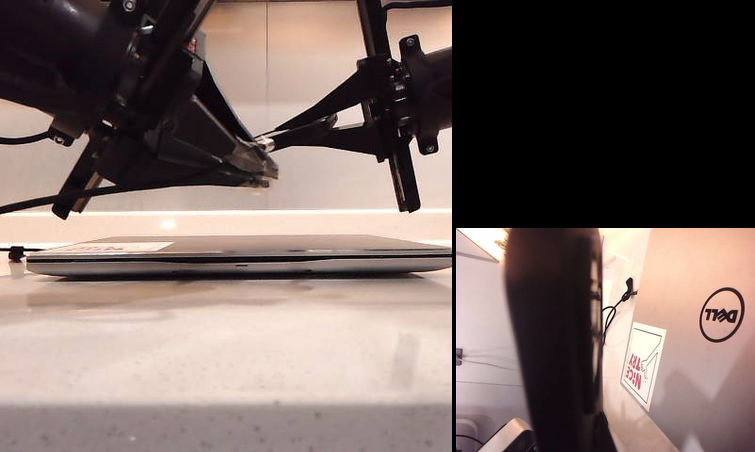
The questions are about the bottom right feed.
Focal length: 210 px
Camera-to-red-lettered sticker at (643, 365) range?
25.6 centimetres
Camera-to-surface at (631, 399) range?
31.9 centimetres
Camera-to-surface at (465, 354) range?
106.4 centimetres
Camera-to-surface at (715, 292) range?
16.2 centimetres
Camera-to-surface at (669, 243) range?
23.9 centimetres
